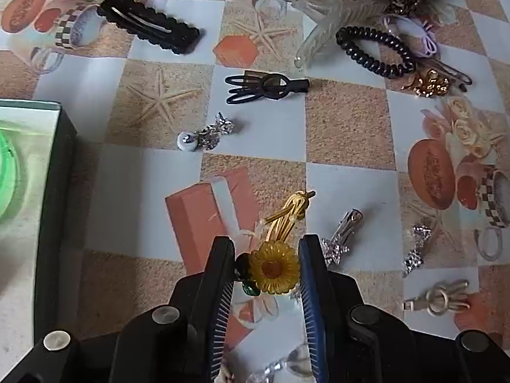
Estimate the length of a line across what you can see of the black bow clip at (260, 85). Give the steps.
Physical size ~ 5.3 cm
Edge pixels: (229, 89), (308, 80)
Size in pixels = sqrt((308 - 229)**2 + (89 - 80)**2) = 80 px
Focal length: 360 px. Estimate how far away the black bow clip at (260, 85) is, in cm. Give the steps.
Distance from the camera = focal length * physical size / size in pixels = 360 * 5.3 / 80 = 23.9 cm
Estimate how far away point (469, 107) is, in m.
0.27
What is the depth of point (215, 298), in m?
0.09
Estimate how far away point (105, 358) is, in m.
0.07
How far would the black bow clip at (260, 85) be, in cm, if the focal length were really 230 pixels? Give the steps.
Distance from the camera = focal length * physical size / size in pixels = 230 * 5.3 / 80 = 15.2 cm
